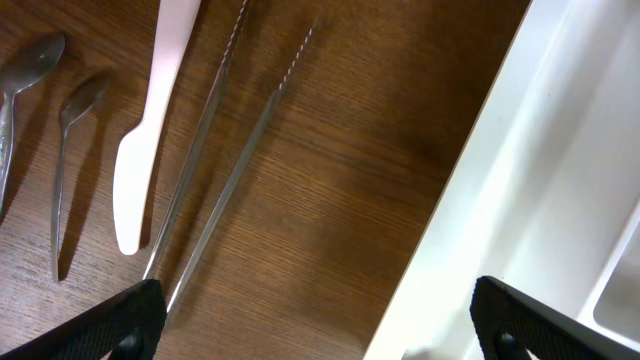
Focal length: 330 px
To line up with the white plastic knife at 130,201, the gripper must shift left.
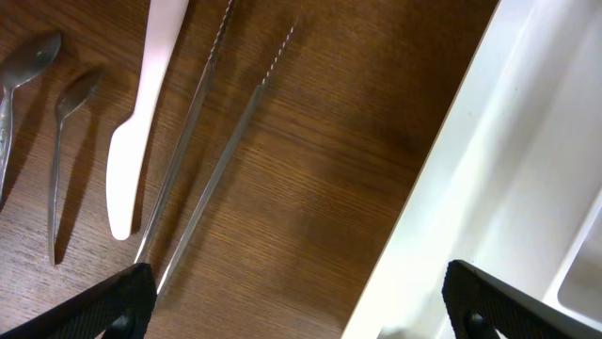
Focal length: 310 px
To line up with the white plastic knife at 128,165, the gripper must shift left.
